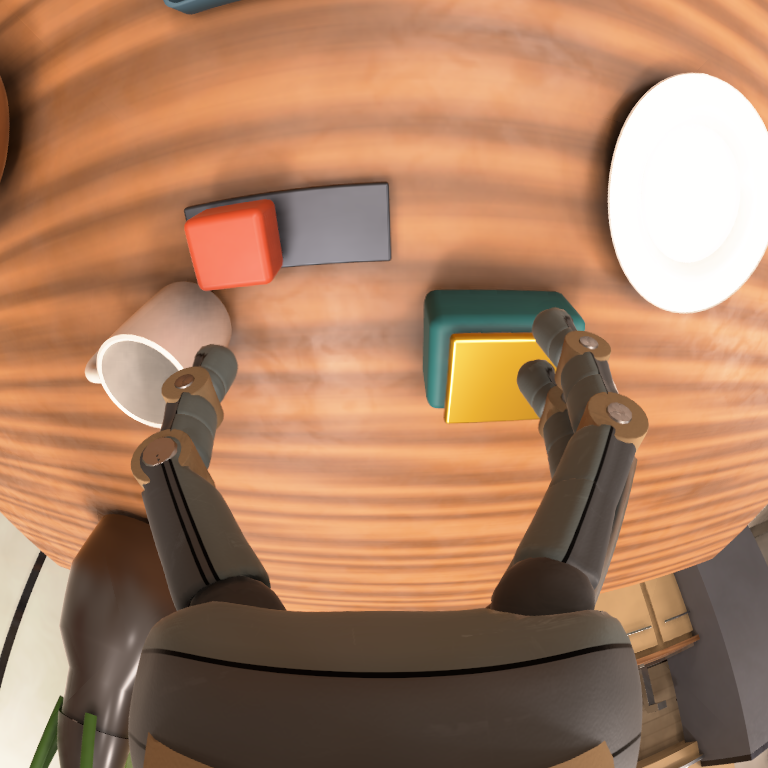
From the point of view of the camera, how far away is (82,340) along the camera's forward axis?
0.863ft

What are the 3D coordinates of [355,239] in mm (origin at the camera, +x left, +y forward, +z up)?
(17, 216, 87)

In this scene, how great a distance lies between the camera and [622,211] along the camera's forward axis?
185 millimetres

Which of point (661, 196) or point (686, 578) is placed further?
point (686, 578)

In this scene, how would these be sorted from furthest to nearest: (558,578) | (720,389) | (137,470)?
(720,389) > (137,470) > (558,578)

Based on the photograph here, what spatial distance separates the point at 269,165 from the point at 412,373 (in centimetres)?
17.9

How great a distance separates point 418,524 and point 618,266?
0.345 metres

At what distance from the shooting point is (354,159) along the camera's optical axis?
0.191 meters

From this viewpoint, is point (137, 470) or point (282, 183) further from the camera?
point (282, 183)

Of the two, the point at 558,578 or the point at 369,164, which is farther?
the point at 369,164

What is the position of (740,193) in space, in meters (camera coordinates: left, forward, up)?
(-0.273, 0.170, 0.146)

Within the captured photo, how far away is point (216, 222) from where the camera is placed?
174 mm

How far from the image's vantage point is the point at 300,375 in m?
0.288

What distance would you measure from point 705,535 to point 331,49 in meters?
0.951

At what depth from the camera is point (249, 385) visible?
29.5 cm

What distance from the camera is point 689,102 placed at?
13.2 centimetres

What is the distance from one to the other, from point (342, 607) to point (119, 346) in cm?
63.0

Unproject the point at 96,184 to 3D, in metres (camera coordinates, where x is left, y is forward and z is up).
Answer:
(0.200, 0.184, 0.139)

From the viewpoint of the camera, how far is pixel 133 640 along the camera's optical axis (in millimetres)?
319

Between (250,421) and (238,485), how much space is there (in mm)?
107

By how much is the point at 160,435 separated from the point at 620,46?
0.298 m

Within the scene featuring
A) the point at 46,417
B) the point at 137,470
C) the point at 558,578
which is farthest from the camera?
the point at 46,417

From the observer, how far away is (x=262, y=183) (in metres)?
0.198
